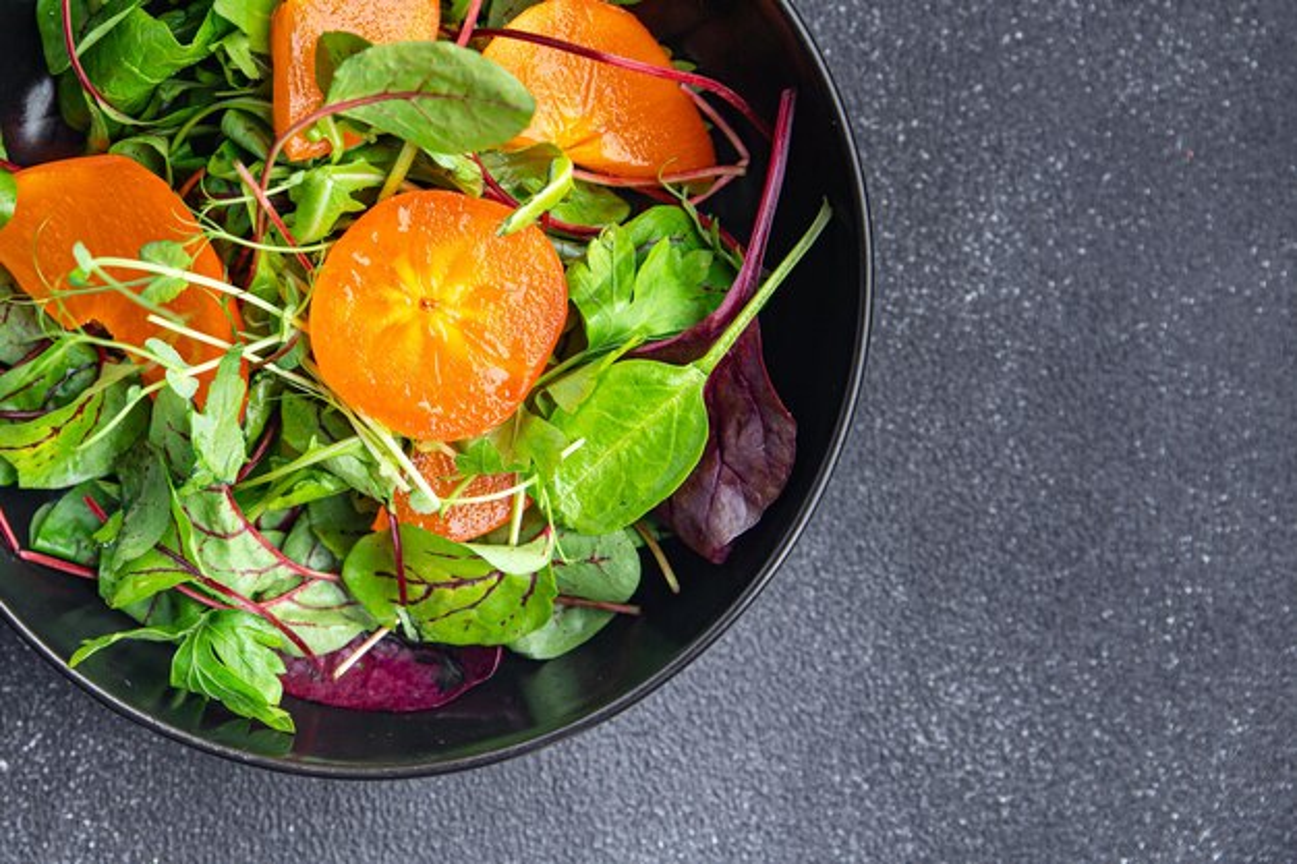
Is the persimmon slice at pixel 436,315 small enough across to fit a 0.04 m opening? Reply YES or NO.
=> NO
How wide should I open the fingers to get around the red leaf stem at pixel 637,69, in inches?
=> ~0.1 in
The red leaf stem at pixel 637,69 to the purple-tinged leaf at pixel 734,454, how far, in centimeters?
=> ~10.0 cm
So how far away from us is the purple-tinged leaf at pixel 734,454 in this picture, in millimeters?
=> ~566 mm
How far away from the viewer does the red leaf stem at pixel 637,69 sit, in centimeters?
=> ~54.1 cm
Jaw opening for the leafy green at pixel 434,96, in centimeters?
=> ~2.4 cm
